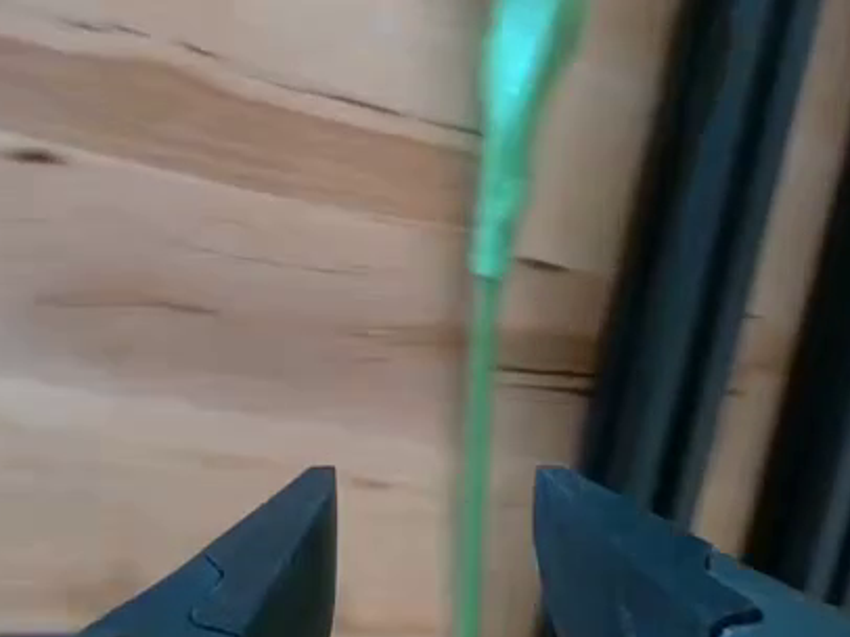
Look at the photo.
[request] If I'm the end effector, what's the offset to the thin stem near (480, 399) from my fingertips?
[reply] 10 millimetres to the right; 0 millimetres up; 39 millimetres forward
